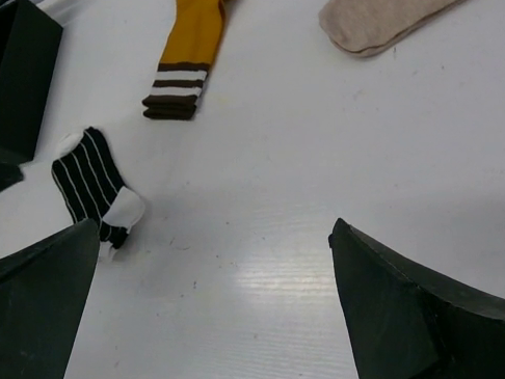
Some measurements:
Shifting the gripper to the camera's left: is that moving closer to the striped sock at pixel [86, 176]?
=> yes
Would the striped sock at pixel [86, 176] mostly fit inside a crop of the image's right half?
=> no
